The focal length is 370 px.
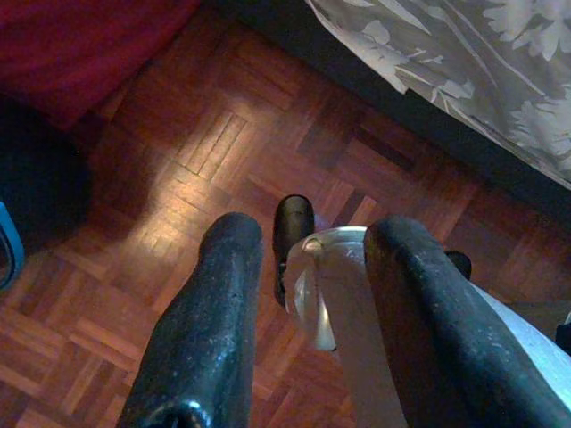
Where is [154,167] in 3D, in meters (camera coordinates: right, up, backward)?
(-0.224, 0.083, -0.619)

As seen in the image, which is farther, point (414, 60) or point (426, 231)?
point (414, 60)

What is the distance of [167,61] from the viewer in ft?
1.96

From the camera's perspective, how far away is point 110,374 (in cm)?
65.5

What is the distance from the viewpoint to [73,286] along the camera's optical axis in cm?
63.7

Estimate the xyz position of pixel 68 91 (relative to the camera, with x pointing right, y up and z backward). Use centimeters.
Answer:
(-29.2, 16.8, -48.6)

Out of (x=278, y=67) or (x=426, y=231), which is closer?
(x=426, y=231)

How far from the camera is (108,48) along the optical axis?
0.47 metres

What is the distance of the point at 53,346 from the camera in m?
0.65

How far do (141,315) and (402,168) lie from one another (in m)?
0.53

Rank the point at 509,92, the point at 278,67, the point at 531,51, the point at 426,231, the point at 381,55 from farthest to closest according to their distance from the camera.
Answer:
the point at 278,67, the point at 381,55, the point at 509,92, the point at 531,51, the point at 426,231

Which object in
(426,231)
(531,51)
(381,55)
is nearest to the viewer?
(426,231)

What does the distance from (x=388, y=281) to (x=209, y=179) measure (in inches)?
22.48

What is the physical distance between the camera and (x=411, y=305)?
0.231ft

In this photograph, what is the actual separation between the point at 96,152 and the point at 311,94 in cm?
37.5

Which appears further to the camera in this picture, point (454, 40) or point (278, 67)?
point (278, 67)

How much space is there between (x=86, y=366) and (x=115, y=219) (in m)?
0.27

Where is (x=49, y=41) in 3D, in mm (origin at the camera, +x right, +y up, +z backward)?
(-266, 197, -408)

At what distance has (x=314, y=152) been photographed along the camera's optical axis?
0.63m

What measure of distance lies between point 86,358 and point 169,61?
0.54 metres

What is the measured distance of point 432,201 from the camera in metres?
0.65

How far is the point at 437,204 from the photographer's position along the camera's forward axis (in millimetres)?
651
